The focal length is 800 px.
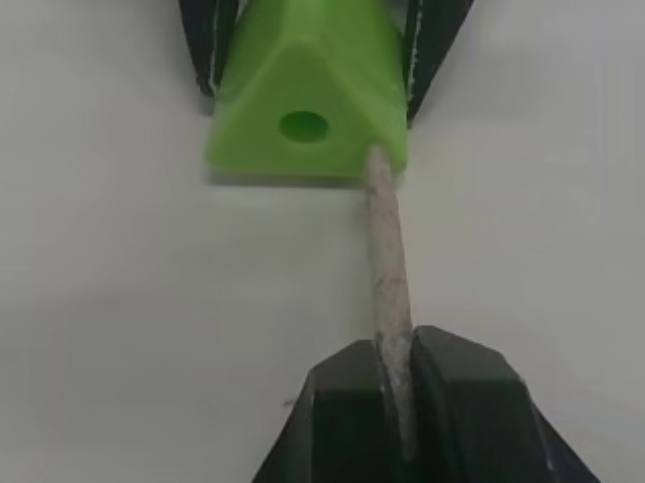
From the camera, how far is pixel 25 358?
11.5 cm

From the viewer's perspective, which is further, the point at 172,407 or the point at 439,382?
the point at 172,407

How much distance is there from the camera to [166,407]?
4.35 inches

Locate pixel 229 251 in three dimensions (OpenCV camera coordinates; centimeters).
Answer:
(-1.5, 0.2, 12.4)

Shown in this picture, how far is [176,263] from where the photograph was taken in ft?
0.404

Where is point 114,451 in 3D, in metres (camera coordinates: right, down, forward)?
(-0.029, 0.029, 0.108)

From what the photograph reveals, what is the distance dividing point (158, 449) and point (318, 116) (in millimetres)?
54

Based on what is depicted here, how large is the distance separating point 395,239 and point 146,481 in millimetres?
48

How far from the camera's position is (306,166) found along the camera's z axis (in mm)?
125

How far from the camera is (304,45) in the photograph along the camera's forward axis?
0.110m

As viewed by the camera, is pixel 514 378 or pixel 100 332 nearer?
pixel 514 378

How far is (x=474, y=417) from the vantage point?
0.233ft

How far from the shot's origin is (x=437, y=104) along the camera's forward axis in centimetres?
14.1

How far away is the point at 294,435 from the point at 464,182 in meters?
0.069

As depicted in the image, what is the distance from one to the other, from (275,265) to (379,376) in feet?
0.148

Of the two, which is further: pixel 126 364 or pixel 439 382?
pixel 126 364

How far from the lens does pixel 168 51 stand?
0.480ft

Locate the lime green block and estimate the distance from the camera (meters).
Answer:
(308,63), 0.112 meters
